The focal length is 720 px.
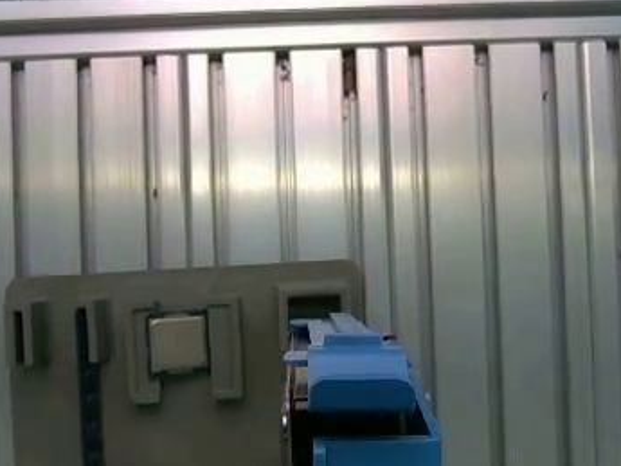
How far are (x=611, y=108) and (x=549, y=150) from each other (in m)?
0.04

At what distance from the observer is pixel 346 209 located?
0.43m

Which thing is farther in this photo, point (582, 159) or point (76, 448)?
point (582, 159)

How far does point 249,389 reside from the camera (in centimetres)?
41.2

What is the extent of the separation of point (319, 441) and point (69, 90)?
14.55 inches

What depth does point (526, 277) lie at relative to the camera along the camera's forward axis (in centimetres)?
42.8

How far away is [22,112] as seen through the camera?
433 millimetres

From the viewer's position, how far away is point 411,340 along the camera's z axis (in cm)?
42.3

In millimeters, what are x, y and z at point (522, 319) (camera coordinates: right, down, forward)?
(127, 52, 427)

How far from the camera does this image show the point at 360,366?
0.12 metres

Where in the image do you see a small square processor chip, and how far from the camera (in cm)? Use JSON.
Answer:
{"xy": [184, 344], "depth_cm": 40.5}

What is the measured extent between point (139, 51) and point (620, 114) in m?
0.29

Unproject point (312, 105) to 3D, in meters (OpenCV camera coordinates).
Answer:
(0.001, -0.077, 0.432)

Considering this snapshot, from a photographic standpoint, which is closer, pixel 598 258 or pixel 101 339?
pixel 101 339

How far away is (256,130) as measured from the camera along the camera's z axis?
0.43m

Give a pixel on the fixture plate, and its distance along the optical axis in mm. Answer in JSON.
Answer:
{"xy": [184, 445], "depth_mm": 411}

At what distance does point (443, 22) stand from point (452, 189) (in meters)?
0.10

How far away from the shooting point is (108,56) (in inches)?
17.11
